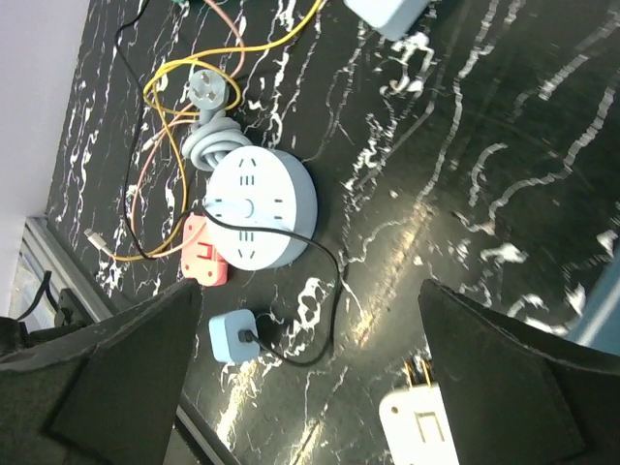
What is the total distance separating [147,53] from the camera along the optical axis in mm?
451

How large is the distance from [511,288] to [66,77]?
685 mm

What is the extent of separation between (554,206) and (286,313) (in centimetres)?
21.0

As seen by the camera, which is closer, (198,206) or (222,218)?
(222,218)

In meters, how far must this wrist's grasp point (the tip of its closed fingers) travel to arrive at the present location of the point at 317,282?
0.15

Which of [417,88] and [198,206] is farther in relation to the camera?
[198,206]

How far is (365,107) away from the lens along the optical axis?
27.9cm

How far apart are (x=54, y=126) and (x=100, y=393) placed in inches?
27.96

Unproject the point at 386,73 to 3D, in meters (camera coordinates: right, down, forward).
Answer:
(0.051, -0.116, 0.269)

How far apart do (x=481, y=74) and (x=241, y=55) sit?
0.22 meters

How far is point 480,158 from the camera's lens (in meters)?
0.23

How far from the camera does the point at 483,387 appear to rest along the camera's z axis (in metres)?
0.09

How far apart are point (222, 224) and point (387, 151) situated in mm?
138

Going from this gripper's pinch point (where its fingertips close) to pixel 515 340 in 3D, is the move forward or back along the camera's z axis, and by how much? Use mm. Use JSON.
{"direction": "back", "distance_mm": 66}

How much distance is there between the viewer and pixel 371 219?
27.6 cm

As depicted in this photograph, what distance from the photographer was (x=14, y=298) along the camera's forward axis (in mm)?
717

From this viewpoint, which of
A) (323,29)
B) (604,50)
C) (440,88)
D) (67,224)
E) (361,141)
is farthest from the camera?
(67,224)

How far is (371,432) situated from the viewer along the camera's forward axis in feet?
0.90

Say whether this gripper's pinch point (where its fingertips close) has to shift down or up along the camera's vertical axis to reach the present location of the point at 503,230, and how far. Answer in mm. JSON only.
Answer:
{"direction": "up", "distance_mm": 23}

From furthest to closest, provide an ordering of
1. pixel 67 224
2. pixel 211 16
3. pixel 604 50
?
pixel 67 224 > pixel 211 16 > pixel 604 50

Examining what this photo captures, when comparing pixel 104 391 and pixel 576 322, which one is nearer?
pixel 104 391

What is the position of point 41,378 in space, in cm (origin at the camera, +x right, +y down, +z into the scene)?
(-4.6, 2.4, 6.3)

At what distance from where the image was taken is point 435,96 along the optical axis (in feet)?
0.81

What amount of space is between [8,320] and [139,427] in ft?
1.56

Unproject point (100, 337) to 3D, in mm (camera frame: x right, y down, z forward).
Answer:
(-50, 24, 88)

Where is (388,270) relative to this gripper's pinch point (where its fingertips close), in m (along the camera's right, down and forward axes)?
(0.055, 0.005, 0.118)

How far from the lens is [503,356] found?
82 millimetres
